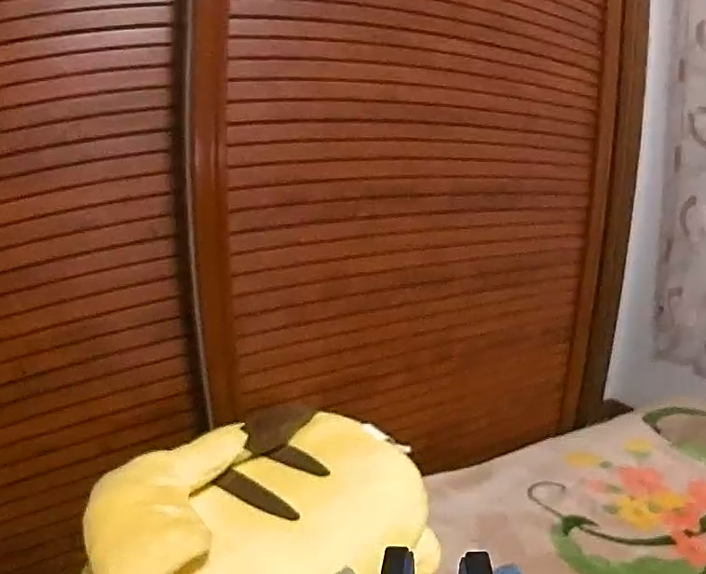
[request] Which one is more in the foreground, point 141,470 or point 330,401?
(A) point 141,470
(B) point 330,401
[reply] (A) point 141,470
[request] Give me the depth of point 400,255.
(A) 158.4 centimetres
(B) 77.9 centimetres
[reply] (B) 77.9 centimetres
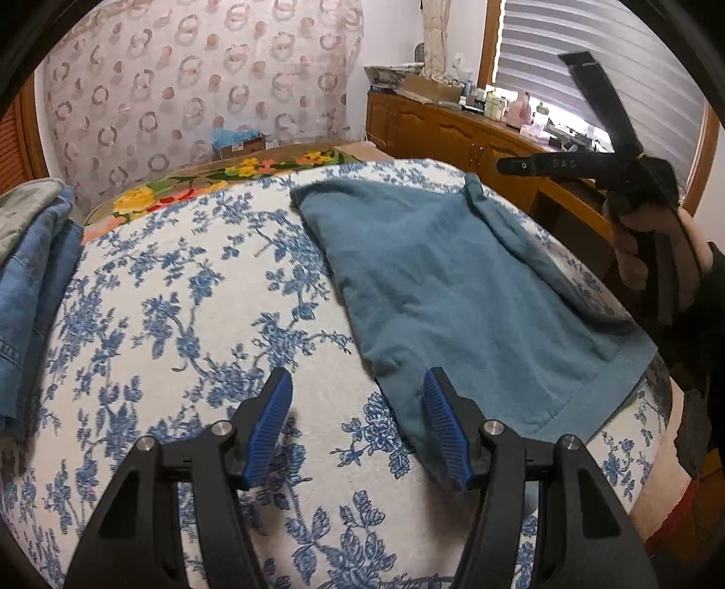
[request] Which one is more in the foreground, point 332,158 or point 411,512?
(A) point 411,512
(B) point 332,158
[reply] (A) point 411,512
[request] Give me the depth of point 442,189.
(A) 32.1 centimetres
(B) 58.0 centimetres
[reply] (A) 32.1 centimetres
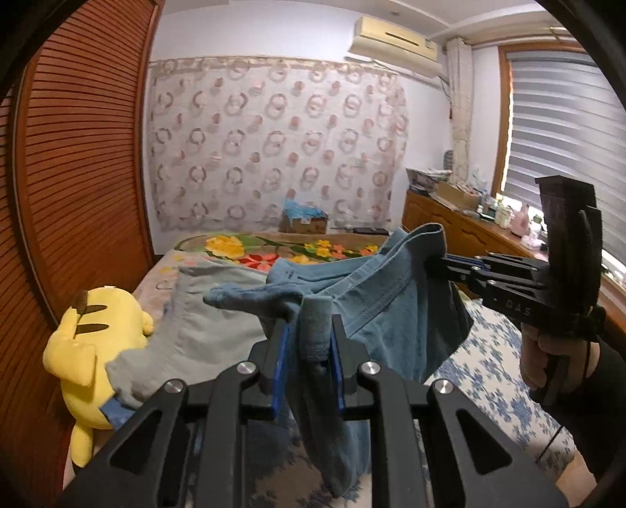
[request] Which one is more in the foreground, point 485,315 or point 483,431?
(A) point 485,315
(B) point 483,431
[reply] (B) point 483,431
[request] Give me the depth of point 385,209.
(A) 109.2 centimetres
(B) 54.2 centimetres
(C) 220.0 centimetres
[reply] (C) 220.0 centimetres
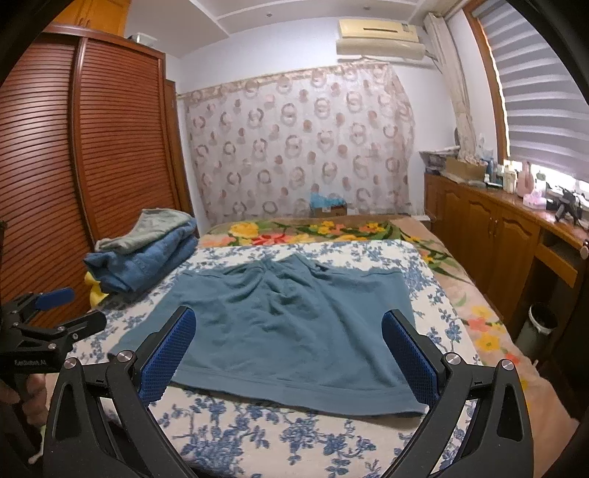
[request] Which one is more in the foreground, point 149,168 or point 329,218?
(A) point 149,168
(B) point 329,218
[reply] (A) point 149,168
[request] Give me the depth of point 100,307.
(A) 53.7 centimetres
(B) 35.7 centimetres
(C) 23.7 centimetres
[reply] (B) 35.7 centimetres
